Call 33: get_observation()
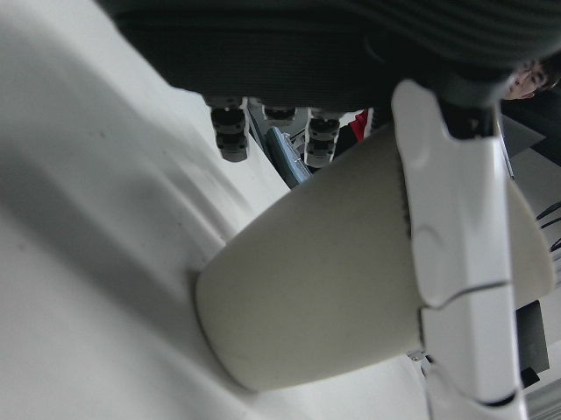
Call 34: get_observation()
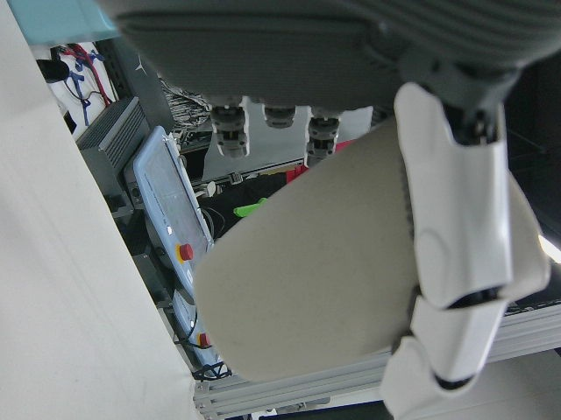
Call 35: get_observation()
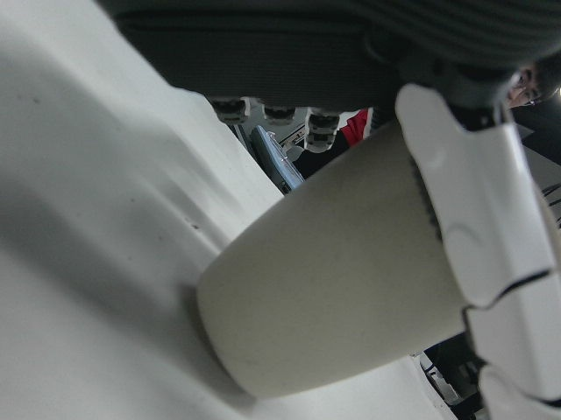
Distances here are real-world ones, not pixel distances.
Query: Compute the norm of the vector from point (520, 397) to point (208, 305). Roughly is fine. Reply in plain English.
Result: Looks like 91 millimetres.
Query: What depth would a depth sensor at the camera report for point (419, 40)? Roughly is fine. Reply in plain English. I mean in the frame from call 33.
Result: 65 millimetres from the camera.
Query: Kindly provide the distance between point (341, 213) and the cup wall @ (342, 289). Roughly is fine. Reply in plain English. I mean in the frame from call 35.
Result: ~21 millimetres
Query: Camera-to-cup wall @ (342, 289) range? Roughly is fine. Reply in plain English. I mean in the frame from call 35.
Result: I'd estimate 110 millimetres.
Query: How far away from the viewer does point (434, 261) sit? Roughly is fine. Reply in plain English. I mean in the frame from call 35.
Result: About 102 millimetres from the camera.
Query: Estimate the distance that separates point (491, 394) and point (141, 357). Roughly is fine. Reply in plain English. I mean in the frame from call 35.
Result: Estimated: 86 millimetres.
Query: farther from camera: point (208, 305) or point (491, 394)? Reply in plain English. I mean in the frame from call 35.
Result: Point (208, 305).
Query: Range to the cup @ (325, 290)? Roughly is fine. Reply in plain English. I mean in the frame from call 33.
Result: Maybe 112 millimetres.
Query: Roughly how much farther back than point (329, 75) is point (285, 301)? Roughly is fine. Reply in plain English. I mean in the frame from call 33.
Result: It's 33 millimetres farther away.
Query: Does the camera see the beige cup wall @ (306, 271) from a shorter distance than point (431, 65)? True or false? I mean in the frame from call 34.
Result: false
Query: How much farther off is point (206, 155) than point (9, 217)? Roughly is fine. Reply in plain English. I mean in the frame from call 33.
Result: Point (206, 155) sits 180 millimetres further back.
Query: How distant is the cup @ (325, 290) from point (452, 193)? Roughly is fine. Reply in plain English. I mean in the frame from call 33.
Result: Straight line: 48 millimetres.
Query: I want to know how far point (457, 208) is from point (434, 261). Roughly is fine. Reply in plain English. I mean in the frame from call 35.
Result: I'd say 29 millimetres.
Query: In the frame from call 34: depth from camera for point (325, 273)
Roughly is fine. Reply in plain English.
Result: Depth: 109 millimetres.
